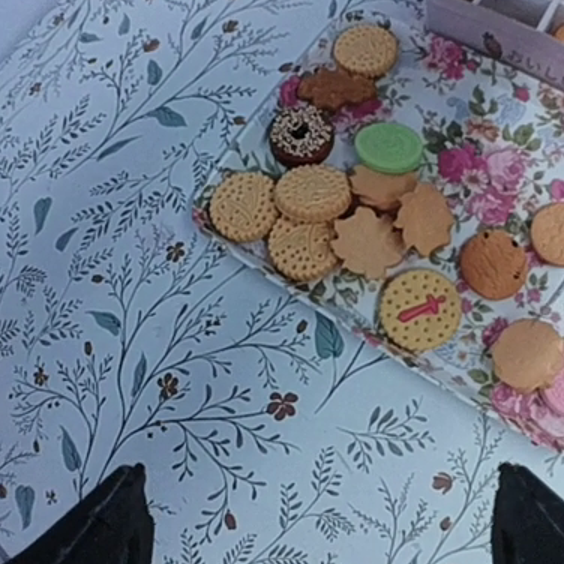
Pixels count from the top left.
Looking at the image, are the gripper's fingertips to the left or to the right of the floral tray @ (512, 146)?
Left
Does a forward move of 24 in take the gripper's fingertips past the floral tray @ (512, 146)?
Yes
